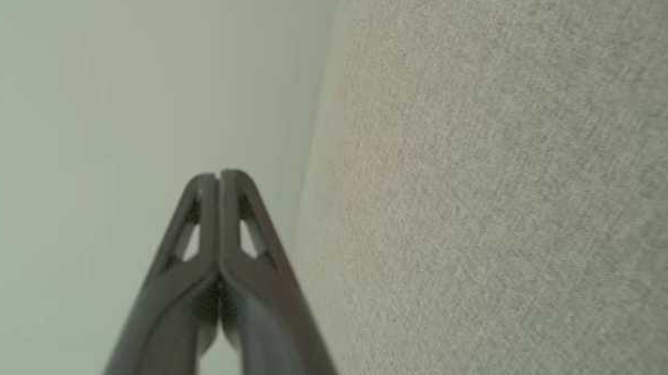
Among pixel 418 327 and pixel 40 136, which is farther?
pixel 40 136

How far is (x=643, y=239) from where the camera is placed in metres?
0.17

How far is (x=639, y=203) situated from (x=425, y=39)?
0.13 m

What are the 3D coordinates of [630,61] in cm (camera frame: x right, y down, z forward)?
(7.9, -3.5, 16.8)

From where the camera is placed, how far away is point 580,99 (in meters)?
0.18

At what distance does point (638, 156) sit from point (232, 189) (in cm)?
12.1

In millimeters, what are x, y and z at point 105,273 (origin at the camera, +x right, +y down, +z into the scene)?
(-383, 151, 897)

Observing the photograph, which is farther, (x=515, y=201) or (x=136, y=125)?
(x=136, y=125)

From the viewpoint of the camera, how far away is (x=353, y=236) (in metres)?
0.36

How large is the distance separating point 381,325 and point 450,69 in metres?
0.15

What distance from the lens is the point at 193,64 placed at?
727mm

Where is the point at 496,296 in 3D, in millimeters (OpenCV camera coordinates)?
(58, 39, 227)

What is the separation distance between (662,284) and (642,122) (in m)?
0.04

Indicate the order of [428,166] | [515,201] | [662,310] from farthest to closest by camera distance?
1. [428,166]
2. [515,201]
3. [662,310]

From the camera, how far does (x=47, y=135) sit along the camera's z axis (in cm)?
72.3

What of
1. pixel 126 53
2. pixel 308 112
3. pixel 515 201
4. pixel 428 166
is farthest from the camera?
pixel 308 112

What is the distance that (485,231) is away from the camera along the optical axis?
0.23 meters

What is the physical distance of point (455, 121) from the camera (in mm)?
246

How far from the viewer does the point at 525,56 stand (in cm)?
20.6

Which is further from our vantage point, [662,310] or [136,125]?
[136,125]

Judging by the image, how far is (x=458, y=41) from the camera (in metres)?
0.24

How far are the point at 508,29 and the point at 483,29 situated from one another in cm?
1.5

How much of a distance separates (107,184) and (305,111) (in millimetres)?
320
